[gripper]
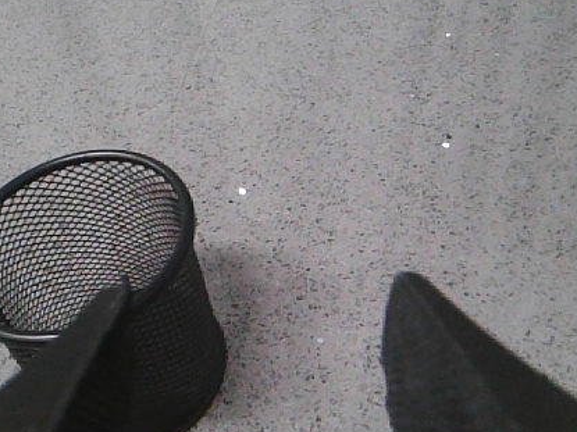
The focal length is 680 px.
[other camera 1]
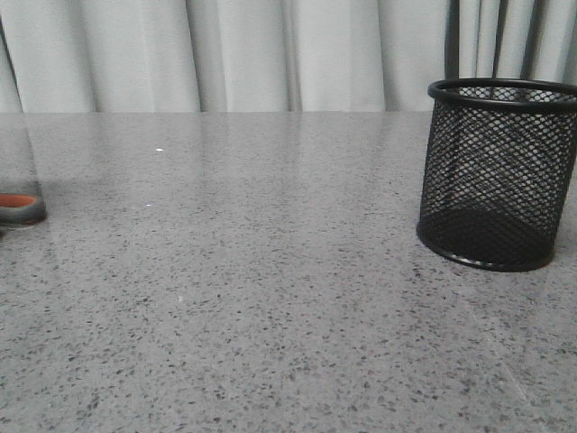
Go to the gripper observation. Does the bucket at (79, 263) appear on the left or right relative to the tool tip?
left
